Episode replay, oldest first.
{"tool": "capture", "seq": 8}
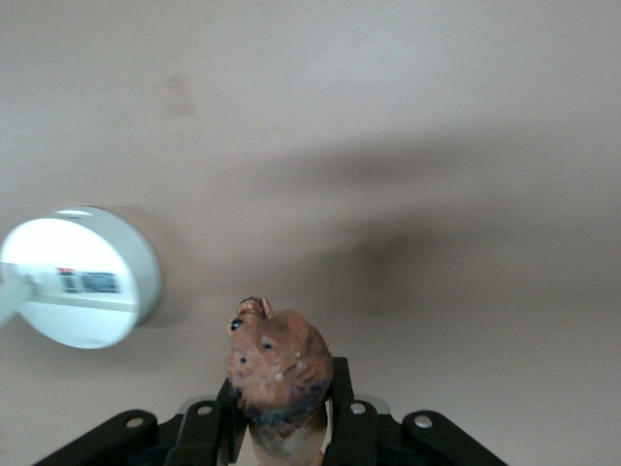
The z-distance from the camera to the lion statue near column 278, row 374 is 11.5 cm.
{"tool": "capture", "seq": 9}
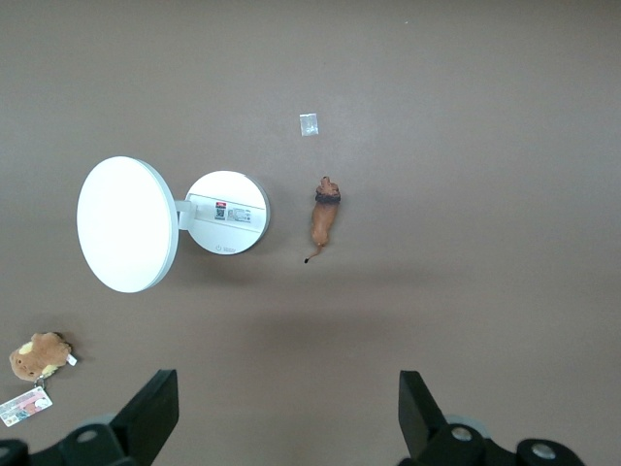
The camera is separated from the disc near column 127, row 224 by 32.1 cm.
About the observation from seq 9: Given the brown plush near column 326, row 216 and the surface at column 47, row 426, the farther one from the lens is the surface at column 47, row 426.
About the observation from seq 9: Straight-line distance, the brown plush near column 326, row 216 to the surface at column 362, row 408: 31.8 cm.
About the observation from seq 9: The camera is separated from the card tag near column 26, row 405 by 60.3 cm.
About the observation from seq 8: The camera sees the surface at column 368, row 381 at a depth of 33.5 cm.
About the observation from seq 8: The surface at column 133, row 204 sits 30.9 cm from the camera.
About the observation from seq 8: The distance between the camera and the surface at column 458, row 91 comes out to 24.6 cm.
